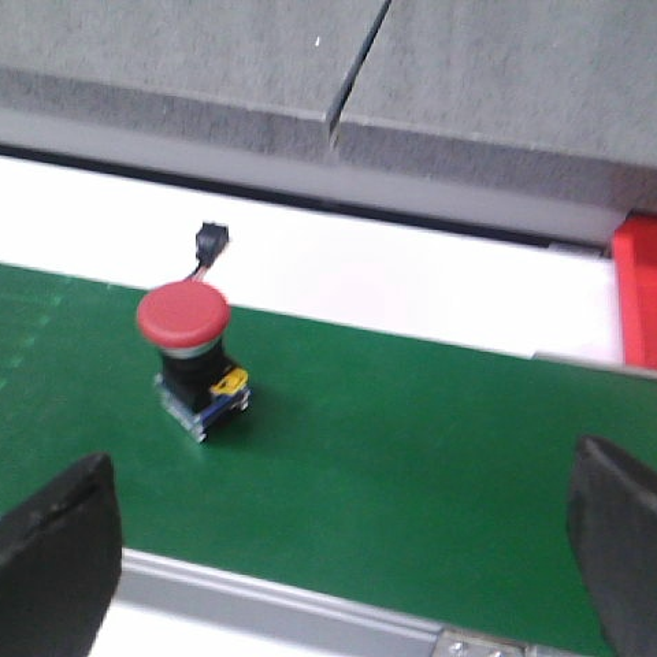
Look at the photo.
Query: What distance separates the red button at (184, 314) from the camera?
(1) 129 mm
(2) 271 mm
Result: 2
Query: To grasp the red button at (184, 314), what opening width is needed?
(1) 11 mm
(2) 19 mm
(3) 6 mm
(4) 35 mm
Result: 4
